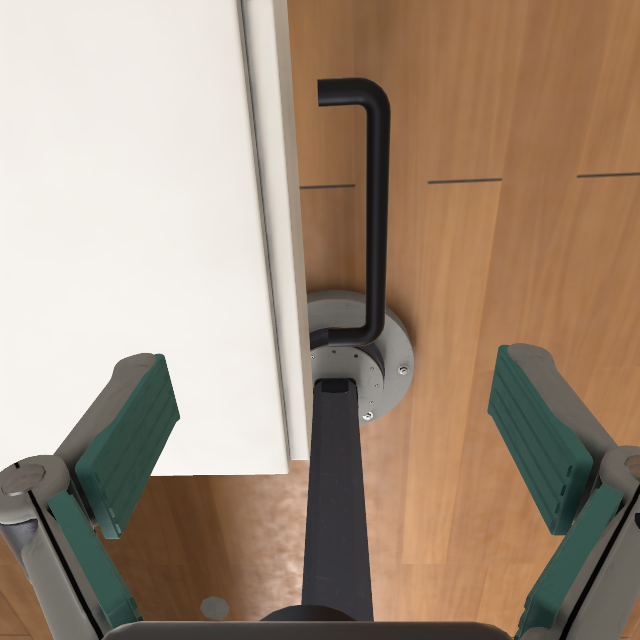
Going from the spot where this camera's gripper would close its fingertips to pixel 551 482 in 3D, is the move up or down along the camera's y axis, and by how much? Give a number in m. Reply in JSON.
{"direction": "down", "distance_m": 0.018}

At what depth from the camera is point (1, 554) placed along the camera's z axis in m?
1.461

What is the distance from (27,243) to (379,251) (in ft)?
0.670

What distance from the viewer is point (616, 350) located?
1023 millimetres

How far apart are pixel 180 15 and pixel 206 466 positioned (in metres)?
0.276

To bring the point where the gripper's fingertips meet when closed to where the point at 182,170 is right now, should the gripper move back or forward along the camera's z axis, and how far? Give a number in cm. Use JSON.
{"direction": "forward", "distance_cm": 9.0}

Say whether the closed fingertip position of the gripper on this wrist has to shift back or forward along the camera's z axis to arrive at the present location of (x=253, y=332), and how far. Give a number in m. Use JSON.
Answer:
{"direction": "forward", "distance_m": 0.135}

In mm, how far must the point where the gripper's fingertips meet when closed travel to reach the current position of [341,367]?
802

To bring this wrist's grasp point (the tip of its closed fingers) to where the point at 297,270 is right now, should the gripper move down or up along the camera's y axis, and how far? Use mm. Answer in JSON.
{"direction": "up", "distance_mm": 49}

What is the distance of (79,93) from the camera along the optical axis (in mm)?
209

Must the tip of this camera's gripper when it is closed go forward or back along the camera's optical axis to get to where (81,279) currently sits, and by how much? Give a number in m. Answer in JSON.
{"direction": "forward", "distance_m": 0.120}

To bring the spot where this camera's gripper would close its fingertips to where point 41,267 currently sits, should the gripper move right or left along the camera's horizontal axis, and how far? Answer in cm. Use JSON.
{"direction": "left", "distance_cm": 16.2}

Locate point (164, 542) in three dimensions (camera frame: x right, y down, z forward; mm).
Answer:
(-494, 706, 1408)

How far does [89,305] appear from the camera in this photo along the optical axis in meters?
0.264

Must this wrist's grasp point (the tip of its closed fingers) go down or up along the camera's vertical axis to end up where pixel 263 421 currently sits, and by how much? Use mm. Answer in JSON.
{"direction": "down", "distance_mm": 51}

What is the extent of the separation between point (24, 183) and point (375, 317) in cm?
21.9

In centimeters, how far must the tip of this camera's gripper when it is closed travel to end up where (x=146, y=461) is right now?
5.6

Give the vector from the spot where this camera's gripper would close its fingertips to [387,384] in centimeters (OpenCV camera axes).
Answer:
(15.4, 13.1, 89.4)

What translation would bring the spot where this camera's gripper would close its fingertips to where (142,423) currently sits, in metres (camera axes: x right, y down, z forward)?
(-0.049, 0.008, -0.020)

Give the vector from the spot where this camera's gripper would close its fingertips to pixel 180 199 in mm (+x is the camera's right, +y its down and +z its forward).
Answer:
(-76, -81, 97)
